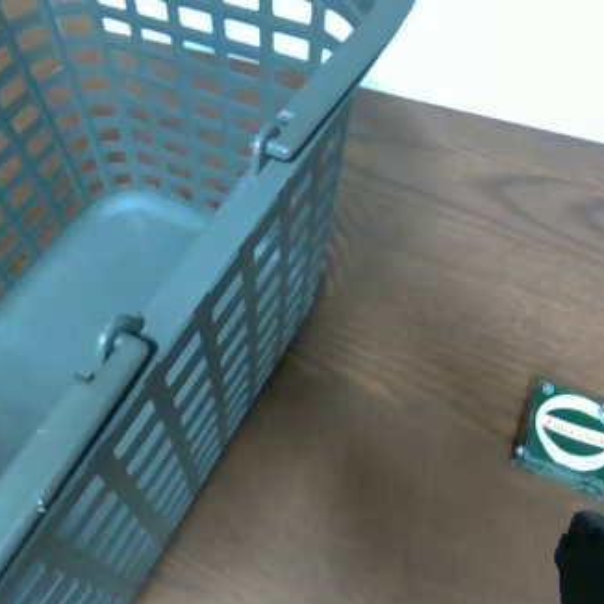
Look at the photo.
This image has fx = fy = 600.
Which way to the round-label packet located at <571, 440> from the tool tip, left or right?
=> right
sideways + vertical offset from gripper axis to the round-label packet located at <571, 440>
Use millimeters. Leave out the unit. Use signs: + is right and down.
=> 214, 177
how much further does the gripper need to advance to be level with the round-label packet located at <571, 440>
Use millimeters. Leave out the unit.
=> 271
